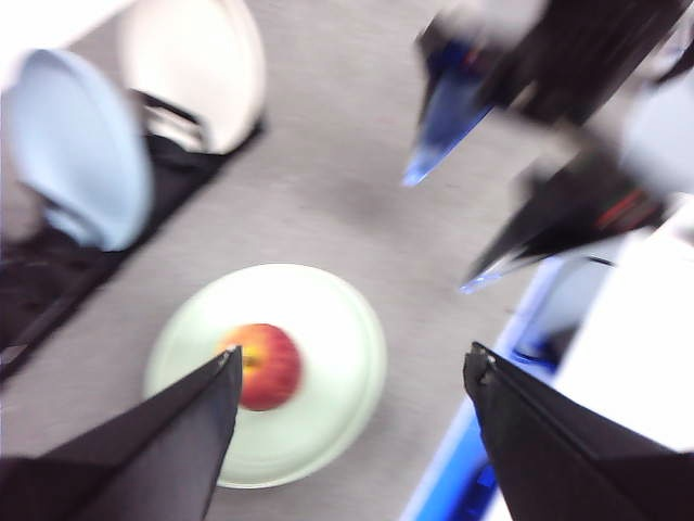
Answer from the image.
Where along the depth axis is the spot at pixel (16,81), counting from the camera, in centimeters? It's roughly 48.7 centimeters from the lens.
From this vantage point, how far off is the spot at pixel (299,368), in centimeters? It's 43.0 centimeters away.
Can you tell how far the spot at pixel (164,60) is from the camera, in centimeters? I'd say 58.2 centimeters.
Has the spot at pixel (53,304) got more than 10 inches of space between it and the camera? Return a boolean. True
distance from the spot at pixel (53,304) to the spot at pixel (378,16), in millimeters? Roughly 579 millimeters.
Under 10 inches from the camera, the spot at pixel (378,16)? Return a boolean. False
